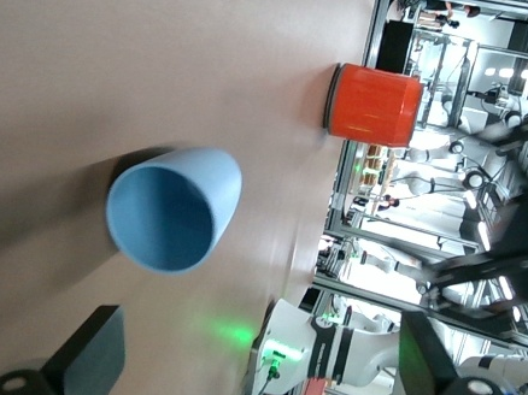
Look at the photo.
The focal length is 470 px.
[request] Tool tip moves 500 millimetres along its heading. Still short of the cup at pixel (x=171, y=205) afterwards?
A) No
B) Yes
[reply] A
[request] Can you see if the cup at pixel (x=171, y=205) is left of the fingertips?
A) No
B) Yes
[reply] B
